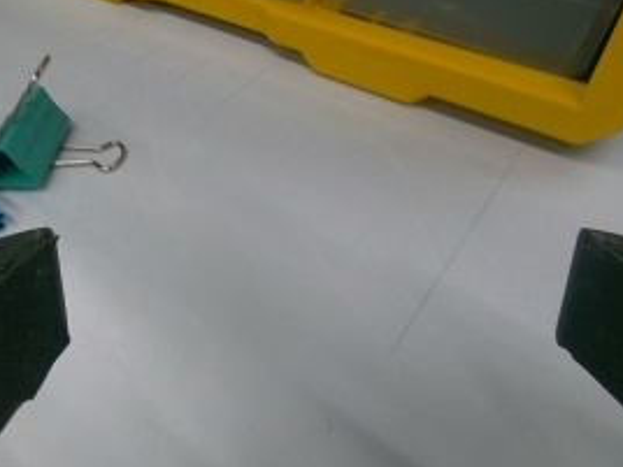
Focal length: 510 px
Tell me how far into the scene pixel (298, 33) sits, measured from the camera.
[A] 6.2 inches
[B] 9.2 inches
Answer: [B]
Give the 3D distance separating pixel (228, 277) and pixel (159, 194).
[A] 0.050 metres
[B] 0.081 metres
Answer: [A]
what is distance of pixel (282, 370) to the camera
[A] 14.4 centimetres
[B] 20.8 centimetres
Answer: [A]
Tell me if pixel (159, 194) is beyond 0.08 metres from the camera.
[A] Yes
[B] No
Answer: [A]
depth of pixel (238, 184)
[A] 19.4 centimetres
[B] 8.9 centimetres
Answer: [A]
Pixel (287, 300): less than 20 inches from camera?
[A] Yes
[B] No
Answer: [A]
